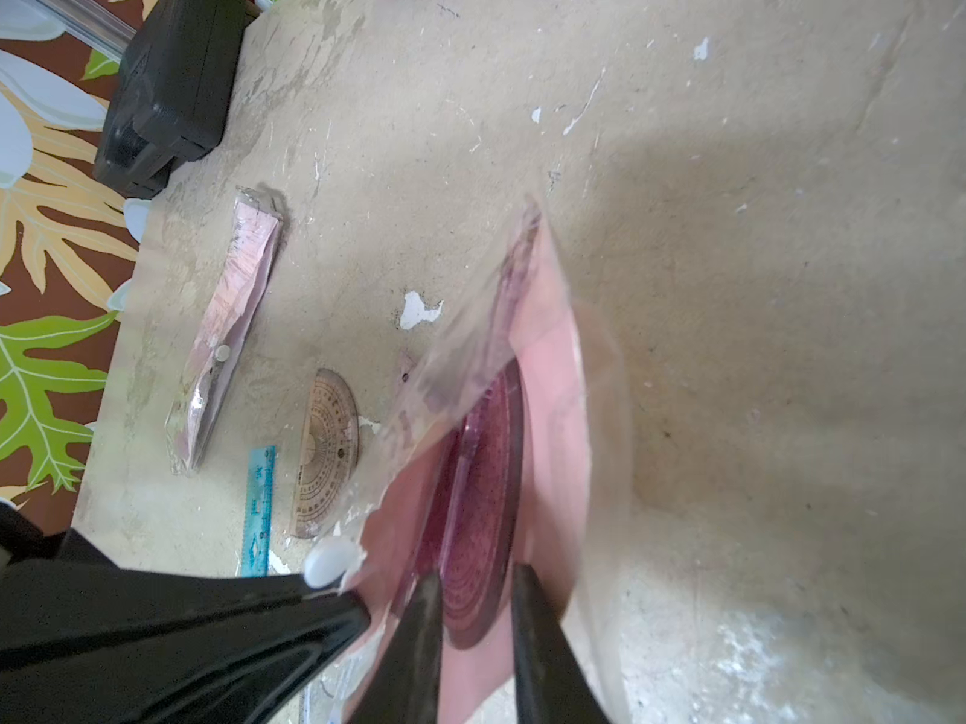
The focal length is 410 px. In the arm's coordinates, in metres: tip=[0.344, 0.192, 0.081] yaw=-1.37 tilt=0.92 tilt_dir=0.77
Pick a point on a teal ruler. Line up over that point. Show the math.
Teal ruler: pixel (259, 481)
Where the gripper would land: (585, 553)
Error right in the picture: about -0.234 m
Error up in the picture: about 0.023 m
Picture right, in the arm's axes = (cos(yaw), sin(yaw)) = (cos(-1.37), sin(-1.37)) = (0.199, -0.980)
Picture up, in the arm's axes = (-sin(yaw), cos(yaw)) = (0.980, 0.199)
Move = error right * picture right + error up * picture up = -0.234 * (0.199, -0.980) + 0.023 * (0.980, 0.199) = (-0.024, 0.234) m
New position = tip + move = (0.344, 0.192) + (-0.024, 0.234) = (0.320, 0.426) m
Distance to move = sqrt((-0.024)^2 + 0.234^2) = 0.235 m
Already lined up (within 0.02 m)? 0.235 >= 0.02, so no
